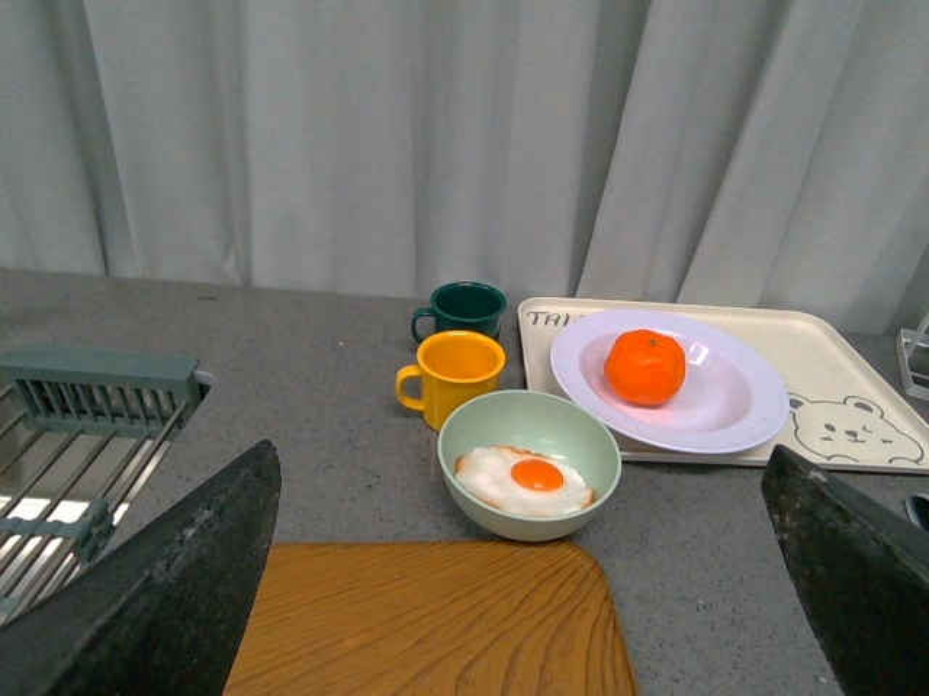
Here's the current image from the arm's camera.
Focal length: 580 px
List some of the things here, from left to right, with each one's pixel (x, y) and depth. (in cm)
- green dish rack: [82, 428], 59.3 cm
- yellow mug: [455, 367], 53.4 cm
- dark green mug: [472, 306], 61.2 cm
- brown wooden board: [486, 616], 35.5 cm
- fried egg: [508, 479], 44.2 cm
- light green bowl: [559, 428], 47.4 cm
- orange fruit: [648, 367], 52.7 cm
- lavender plate: [732, 399], 56.9 cm
- beige bear tray: [844, 415], 56.9 cm

